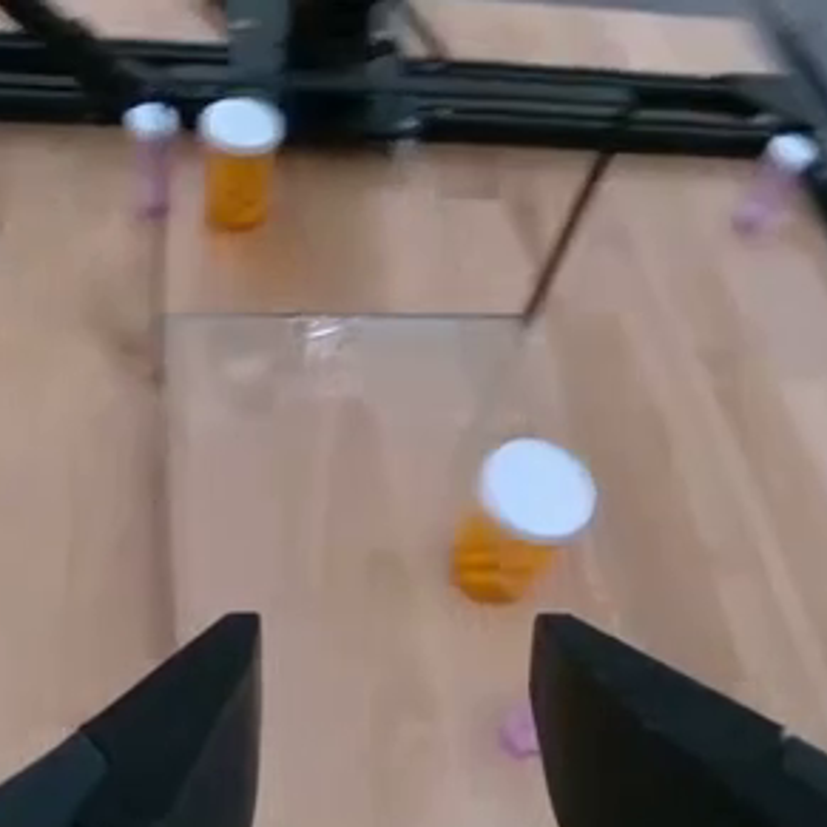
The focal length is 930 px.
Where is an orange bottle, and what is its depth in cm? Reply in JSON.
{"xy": [538, 493], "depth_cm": 36.2}
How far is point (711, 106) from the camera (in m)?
0.714
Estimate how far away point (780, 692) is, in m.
0.452
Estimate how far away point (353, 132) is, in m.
0.629
